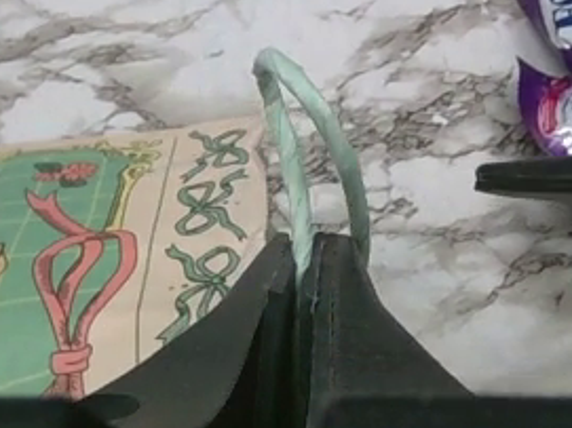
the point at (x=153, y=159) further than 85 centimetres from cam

no

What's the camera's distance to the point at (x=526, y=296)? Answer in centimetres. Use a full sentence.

Looking through the camera, the point at (x=526, y=296) is about 38.3 centimetres away.

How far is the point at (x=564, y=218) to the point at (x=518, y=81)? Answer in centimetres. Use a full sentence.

Between the point at (x=564, y=218) and the point at (x=518, y=81), the distance is 7.5 centimetres.

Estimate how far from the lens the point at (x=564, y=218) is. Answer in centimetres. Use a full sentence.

The point at (x=564, y=218) has a depth from the camera of 40.3 centimetres.

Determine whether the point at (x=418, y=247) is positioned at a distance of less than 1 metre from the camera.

yes

